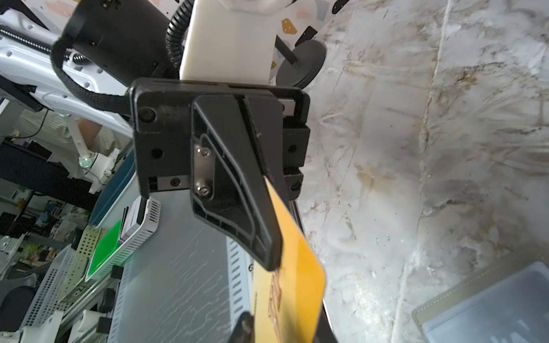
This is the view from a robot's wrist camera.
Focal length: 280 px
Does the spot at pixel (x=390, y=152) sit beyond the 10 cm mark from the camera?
Yes.
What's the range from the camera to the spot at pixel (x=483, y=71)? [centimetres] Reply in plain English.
From the viewpoint of this photo, the spot at pixel (x=483, y=71) is 28.7 cm away.
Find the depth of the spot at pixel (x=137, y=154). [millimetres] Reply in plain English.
The range from the camera to the spot at pixel (x=137, y=154) is 154 mm.
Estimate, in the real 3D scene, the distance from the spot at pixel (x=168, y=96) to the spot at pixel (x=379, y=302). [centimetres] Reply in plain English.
A straight line from the spot at pixel (x=168, y=96) to the spot at pixel (x=379, y=302) would be 24.4 cm long.
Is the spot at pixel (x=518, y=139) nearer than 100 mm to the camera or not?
No.
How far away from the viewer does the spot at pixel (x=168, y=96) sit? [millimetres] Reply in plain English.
The spot at pixel (x=168, y=96) sits 135 mm from the camera.
